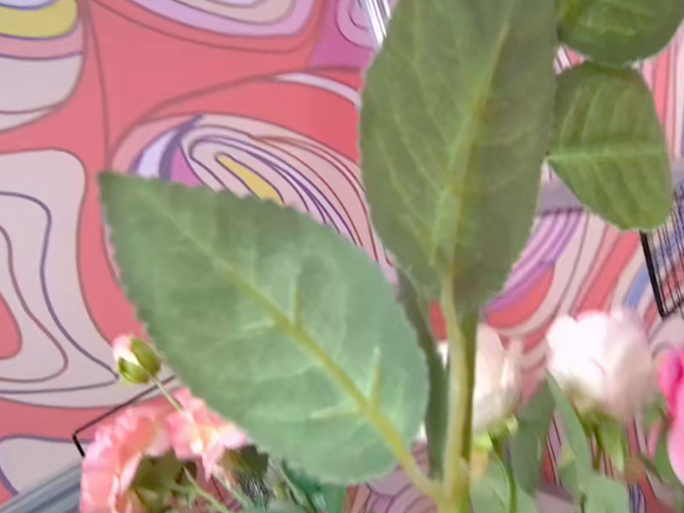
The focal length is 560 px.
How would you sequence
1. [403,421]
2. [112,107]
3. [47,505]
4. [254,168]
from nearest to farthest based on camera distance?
[403,421] → [47,505] → [112,107] → [254,168]

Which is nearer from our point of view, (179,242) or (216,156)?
(179,242)

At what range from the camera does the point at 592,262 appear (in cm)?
68.6

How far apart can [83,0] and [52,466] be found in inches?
18.05

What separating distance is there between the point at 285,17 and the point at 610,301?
554 mm

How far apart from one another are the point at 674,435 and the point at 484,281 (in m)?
0.175

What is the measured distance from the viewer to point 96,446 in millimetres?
357

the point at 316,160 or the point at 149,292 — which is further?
the point at 316,160

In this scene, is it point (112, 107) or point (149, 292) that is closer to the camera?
point (149, 292)

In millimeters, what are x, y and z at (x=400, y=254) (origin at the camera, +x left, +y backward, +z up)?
(-9, -84, 0)

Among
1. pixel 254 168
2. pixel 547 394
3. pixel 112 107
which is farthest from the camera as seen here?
pixel 254 168

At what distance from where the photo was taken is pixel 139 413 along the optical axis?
14.54 inches

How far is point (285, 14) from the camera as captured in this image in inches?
30.51

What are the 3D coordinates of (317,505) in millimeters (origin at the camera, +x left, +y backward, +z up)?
(12, -312, -128)

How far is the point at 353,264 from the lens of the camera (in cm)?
8.8

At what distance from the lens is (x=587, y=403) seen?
27.9 centimetres

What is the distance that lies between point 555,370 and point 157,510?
0.825 ft

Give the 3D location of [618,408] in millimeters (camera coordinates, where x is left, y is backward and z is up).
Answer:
(-148, -274, -76)

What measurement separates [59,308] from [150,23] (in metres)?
0.312

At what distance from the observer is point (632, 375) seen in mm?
277

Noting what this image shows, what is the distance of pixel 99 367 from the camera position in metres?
0.659

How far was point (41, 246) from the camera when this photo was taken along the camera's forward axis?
0.642 metres

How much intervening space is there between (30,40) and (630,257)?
2.270ft
